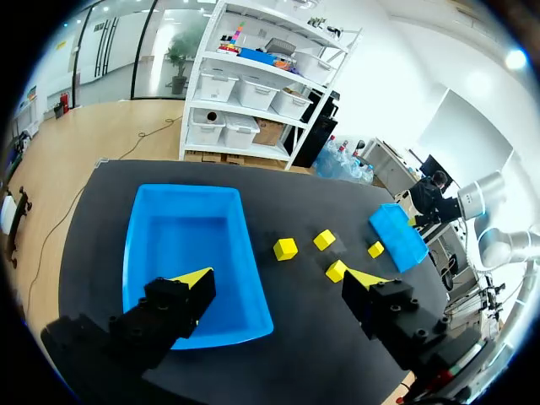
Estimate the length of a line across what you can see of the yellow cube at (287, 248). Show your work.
True span ≈ 4.0 cm
Edge pixels: (274, 250), (296, 247)
Span in pixels = √((296 − 274)² + (250 − 247)²) = 22 px
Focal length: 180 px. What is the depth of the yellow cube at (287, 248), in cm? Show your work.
Depth = focal length × true span ÷ span in pixels = 180 × 4.0 ÷ 22 = 32.7 cm
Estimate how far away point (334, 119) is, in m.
1.715
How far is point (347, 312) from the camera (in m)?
0.289
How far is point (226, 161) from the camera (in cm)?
161.1
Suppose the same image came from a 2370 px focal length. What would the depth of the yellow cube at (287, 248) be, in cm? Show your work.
Depth = focal length × true span ÷ span in pixels = 2370 × 4.0 ÷ 22 = 430.9 cm
